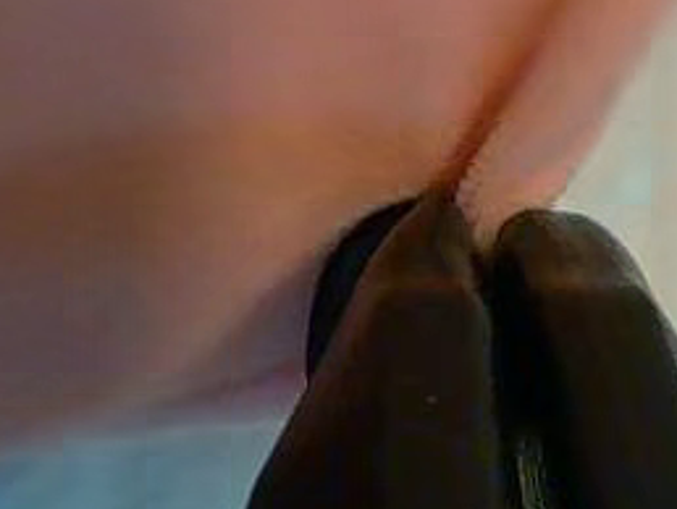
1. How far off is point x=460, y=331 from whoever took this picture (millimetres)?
about 72 mm
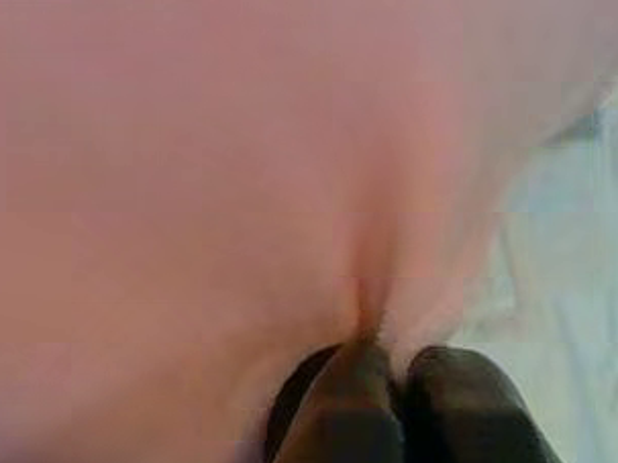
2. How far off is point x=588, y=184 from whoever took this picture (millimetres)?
about 326 mm
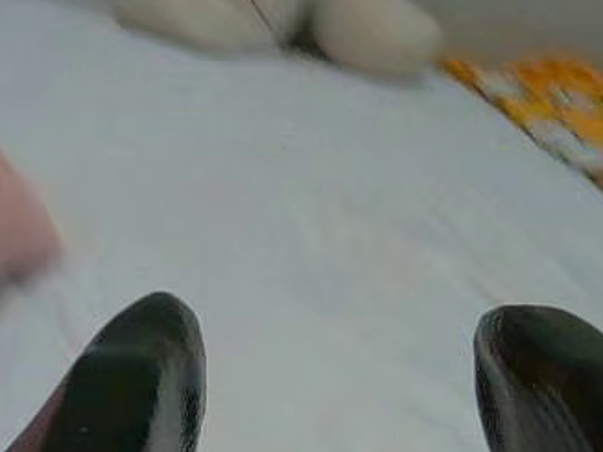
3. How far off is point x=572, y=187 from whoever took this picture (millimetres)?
about 910 mm
